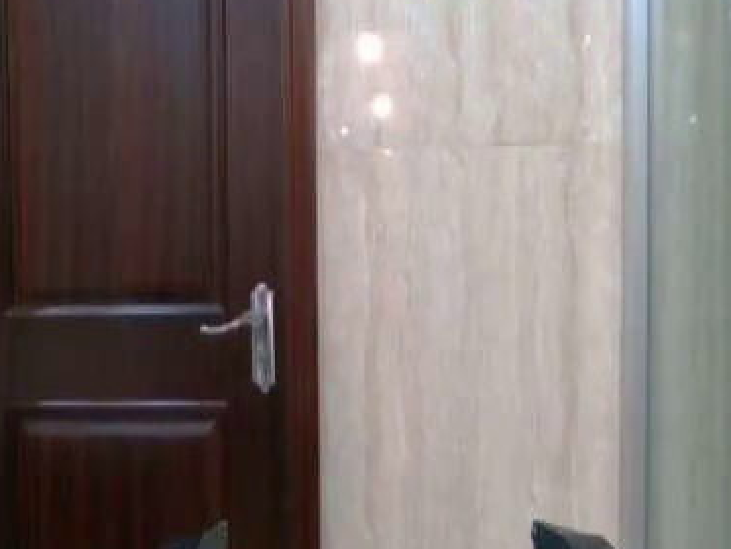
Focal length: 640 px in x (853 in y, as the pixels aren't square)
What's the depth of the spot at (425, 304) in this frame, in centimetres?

That's 108.6 centimetres.

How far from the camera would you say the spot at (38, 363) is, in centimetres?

Estimated at 120.4 centimetres.

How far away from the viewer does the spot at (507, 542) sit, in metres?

Close to 1.069 metres.

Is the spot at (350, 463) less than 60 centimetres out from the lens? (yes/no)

no

